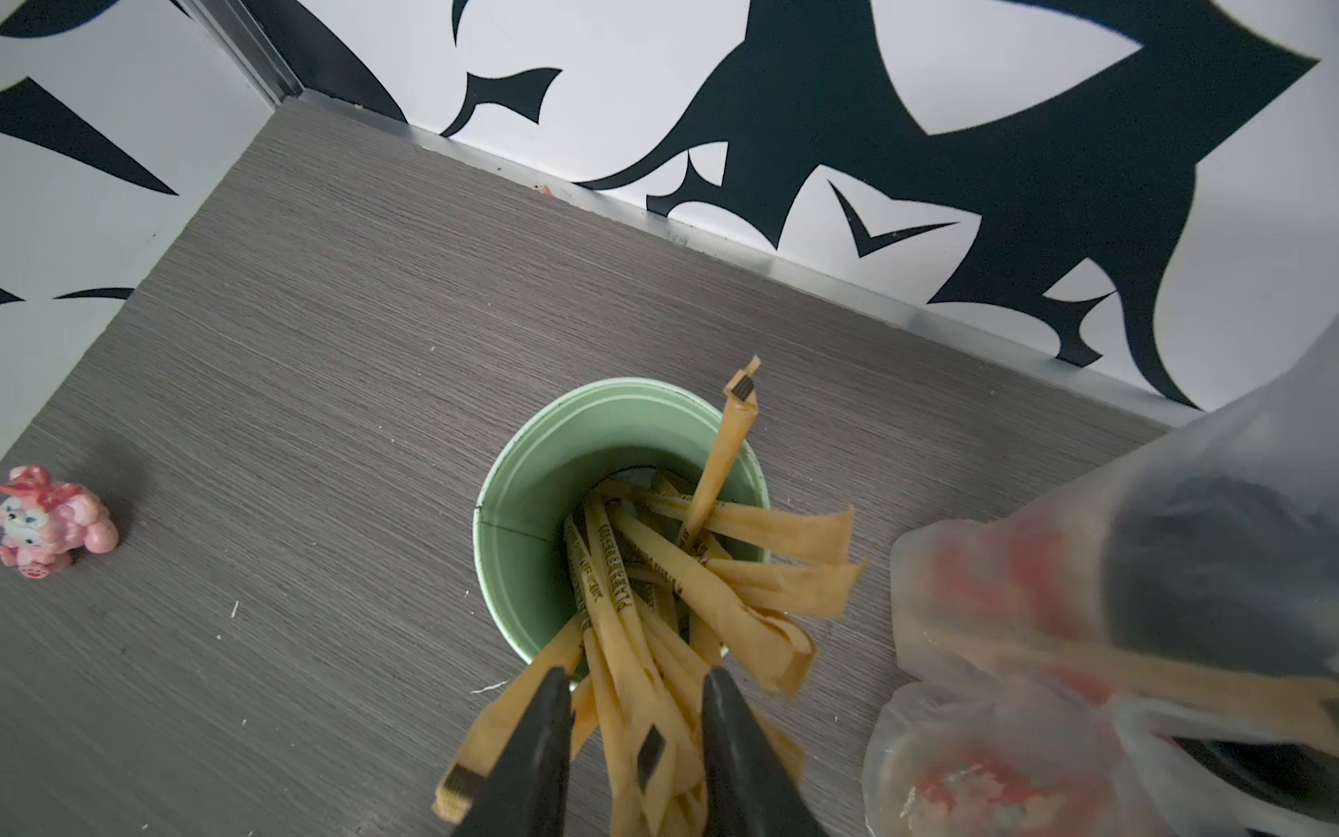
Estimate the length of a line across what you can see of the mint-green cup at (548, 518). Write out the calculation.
Actual span ≈ 9.8 cm
Endpoints: (482, 592), (670, 385)
Span in the image = sqrt((670 - 482)^2 + (592 - 385)^2) = 280 px
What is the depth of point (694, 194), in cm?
37.9
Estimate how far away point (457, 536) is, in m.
0.325
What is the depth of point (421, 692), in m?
0.297
